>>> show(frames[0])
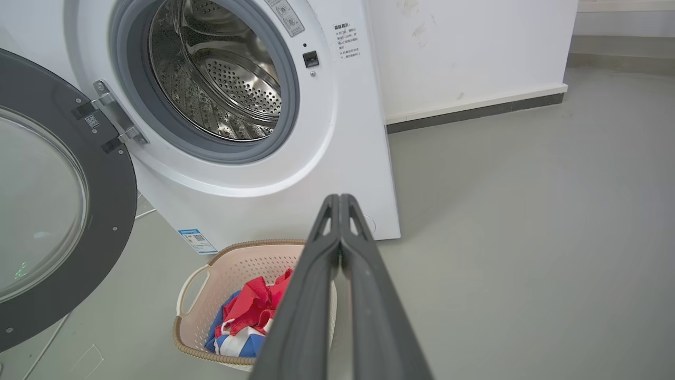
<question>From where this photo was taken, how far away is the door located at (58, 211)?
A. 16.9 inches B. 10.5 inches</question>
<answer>A. 16.9 inches</answer>
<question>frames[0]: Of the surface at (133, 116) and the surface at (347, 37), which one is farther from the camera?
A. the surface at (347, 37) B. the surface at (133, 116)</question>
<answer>B. the surface at (133, 116)</answer>
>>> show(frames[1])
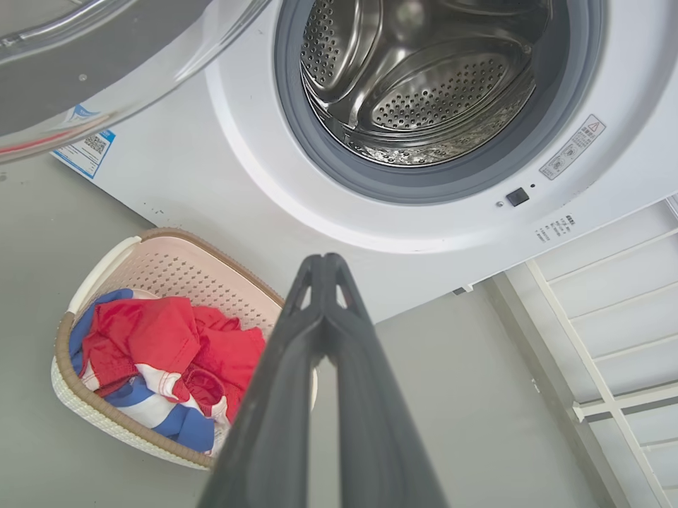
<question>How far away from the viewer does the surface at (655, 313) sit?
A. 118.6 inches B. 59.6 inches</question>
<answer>B. 59.6 inches</answer>
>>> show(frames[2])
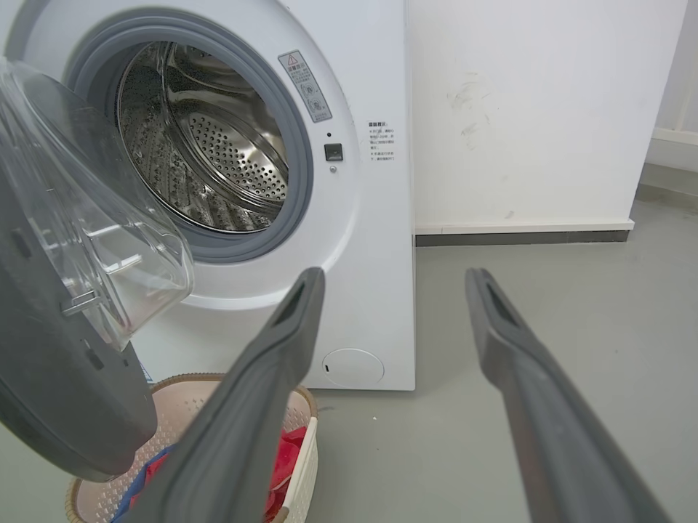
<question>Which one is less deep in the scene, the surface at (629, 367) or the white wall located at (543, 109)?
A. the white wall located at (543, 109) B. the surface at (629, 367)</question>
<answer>B. the surface at (629, 367)</answer>
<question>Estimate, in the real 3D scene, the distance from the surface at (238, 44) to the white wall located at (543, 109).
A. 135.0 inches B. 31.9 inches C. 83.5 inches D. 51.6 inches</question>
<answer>B. 31.9 inches</answer>
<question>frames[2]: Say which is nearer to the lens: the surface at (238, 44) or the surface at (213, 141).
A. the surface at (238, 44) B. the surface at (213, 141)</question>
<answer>A. the surface at (238, 44)</answer>
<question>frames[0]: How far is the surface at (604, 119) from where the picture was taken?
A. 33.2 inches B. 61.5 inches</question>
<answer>A. 33.2 inches</answer>
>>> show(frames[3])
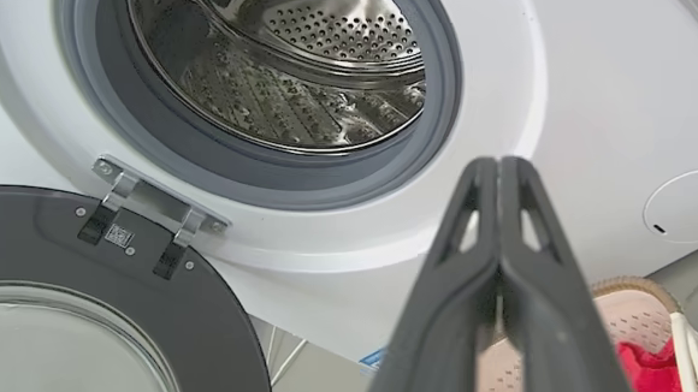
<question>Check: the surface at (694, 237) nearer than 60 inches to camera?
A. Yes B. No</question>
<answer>A. Yes</answer>
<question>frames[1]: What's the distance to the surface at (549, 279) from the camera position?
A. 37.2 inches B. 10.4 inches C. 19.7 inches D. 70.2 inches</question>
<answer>D. 70.2 inches</answer>
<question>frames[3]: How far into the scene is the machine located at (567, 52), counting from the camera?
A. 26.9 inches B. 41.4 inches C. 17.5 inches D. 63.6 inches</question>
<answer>C. 17.5 inches</answer>
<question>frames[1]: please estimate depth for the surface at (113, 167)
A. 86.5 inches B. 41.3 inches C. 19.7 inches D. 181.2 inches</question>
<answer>C. 19.7 inches</answer>
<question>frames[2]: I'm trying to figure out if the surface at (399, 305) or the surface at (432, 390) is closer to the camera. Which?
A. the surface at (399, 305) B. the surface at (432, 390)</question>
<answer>A. the surface at (399, 305)</answer>
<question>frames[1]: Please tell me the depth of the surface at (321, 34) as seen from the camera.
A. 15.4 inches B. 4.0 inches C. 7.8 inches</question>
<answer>A. 15.4 inches</answer>
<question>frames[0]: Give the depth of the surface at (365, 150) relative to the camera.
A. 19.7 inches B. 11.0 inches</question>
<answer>A. 19.7 inches</answer>
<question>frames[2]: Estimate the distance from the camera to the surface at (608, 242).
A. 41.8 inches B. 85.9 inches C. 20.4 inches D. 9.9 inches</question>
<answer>A. 41.8 inches</answer>
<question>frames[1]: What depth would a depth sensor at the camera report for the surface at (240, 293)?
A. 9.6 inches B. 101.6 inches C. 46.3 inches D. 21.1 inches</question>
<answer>D. 21.1 inches</answer>
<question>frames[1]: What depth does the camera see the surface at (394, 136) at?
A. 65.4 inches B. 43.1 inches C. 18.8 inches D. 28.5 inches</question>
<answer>C. 18.8 inches</answer>
